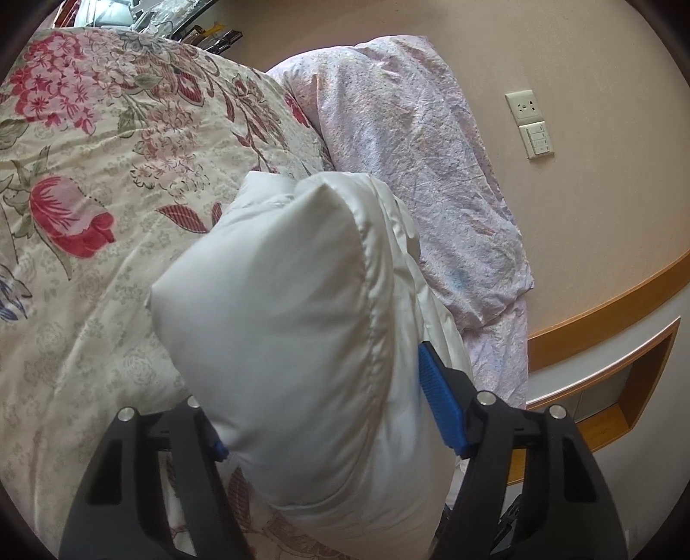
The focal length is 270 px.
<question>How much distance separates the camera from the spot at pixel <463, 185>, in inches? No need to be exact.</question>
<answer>The spot at pixel <463, 185> sits about 17 inches away.</answer>
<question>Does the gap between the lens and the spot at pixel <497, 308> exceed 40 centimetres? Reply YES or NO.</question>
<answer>YES</answer>
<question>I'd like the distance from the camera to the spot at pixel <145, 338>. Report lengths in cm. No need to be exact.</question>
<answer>It's roughly 9 centimetres from the lens.</answer>
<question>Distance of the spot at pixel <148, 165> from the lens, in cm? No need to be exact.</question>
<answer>That's 10 centimetres.</answer>
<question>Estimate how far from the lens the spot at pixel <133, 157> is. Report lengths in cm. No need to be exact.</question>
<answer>Around 9 centimetres.</answer>
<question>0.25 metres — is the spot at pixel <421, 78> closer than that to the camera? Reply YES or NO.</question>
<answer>NO</answer>
